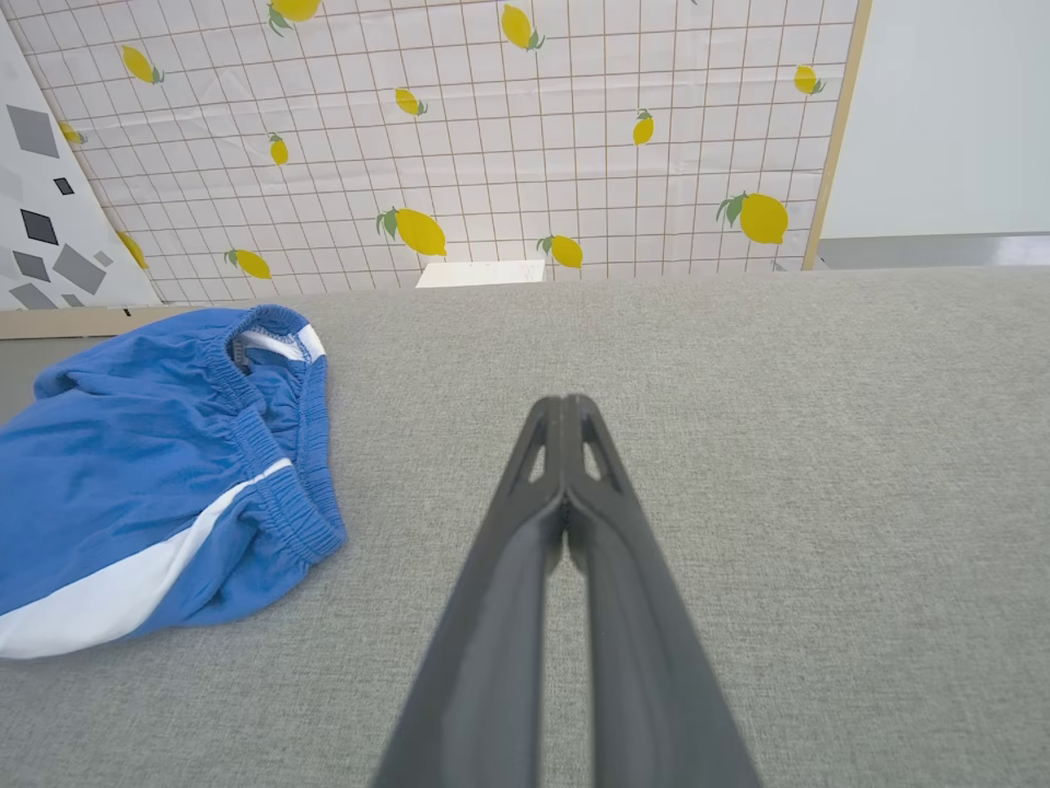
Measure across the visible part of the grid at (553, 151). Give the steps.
Actual size ≈ 125.7 cm
Edges: (76, 151), (826, 151)
Size in pixels = 826 - 76 = 750 px
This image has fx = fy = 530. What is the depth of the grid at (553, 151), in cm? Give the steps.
Distance = focal length * actual size / size in pixels = 530 * 125.7 / 750 = 88.8 cm
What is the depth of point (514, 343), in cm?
36.7
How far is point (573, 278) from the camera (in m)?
0.99
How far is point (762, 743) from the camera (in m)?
0.17
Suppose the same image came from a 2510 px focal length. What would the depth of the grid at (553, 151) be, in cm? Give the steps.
Distance = focal length * actual size / size in pixels = 2510 * 125.7 / 750 = 420.7 cm
